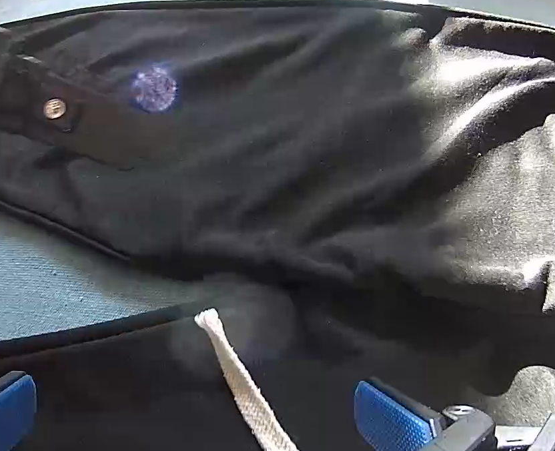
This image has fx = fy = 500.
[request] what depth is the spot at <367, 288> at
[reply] about 205 millimetres
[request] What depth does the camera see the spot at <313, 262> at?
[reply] about 212 millimetres
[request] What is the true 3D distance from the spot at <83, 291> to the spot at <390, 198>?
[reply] about 152 millimetres
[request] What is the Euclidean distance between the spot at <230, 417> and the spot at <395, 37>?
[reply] about 265 millimetres
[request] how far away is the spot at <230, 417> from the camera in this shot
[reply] about 178 millimetres
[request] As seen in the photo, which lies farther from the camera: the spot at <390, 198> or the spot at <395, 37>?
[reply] the spot at <395, 37>
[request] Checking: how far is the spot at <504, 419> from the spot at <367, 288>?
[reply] about 79 millimetres
